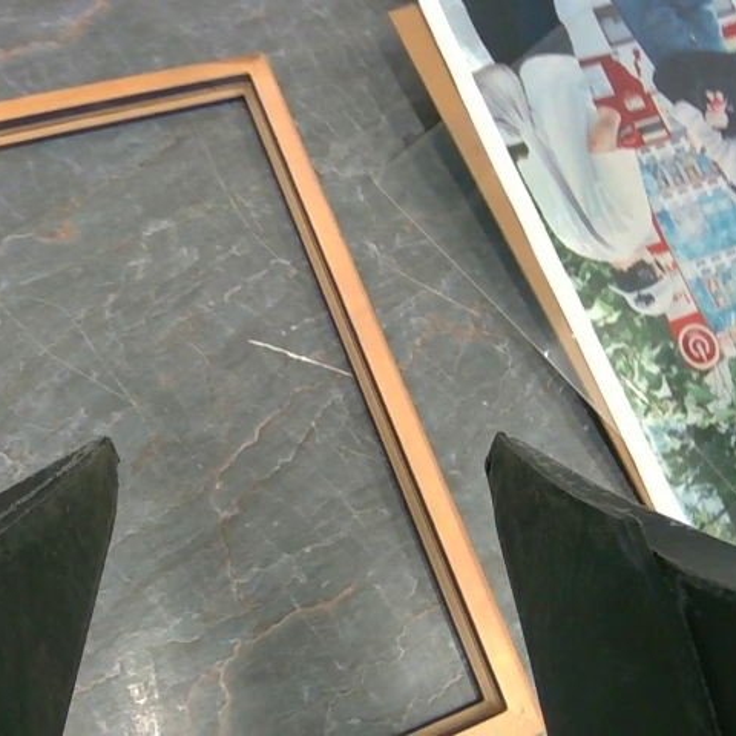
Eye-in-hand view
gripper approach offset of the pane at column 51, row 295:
0.20 metres
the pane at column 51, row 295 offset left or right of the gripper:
left by 0.15 metres
